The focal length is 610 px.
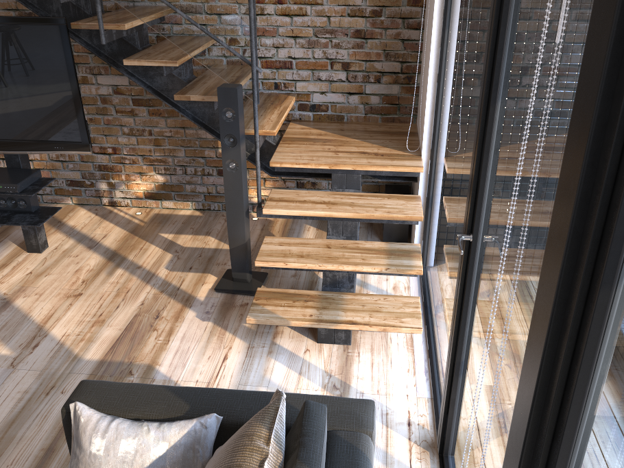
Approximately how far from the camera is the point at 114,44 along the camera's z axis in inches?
148

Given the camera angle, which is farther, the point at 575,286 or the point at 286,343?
the point at 286,343

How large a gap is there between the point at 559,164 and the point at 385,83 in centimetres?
312

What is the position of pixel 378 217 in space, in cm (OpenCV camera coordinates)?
(36, -9, 331)

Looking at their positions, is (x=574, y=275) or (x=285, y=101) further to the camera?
(x=285, y=101)

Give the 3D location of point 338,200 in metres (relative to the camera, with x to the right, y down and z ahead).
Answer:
(0.15, -0.19, 3.48)

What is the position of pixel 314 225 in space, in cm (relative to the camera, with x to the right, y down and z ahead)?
(2, -7, 448)

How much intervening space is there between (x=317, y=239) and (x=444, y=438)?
4.52ft

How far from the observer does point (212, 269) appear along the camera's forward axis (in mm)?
3887

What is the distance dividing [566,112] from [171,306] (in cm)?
277

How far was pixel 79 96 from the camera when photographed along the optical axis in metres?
3.42

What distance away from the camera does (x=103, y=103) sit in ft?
14.5

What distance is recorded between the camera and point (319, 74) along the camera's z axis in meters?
4.16

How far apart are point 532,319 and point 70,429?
5.00ft

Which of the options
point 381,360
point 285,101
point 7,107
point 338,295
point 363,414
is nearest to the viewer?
point 363,414

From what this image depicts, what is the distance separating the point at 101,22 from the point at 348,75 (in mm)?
1650

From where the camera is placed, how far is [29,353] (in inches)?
122

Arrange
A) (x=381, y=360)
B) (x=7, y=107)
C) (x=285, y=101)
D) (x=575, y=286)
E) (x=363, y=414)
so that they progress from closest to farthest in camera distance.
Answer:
(x=575, y=286) < (x=363, y=414) < (x=381, y=360) < (x=7, y=107) < (x=285, y=101)

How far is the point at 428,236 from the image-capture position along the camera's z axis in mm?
3654

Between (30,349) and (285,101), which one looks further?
(285,101)

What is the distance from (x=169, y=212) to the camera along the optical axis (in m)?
4.69

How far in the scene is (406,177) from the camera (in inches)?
154

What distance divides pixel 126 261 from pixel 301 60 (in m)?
1.78
